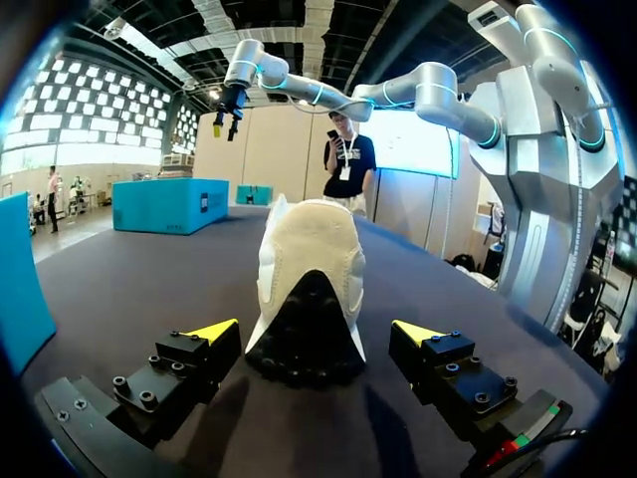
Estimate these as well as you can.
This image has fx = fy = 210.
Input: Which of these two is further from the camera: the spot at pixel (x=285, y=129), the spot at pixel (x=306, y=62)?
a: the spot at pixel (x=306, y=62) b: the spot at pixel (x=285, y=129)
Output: a: the spot at pixel (x=306, y=62)
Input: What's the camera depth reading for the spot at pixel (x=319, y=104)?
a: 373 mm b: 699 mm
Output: b: 699 mm
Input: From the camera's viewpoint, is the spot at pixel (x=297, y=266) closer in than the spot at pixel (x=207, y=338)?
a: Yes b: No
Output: b: No
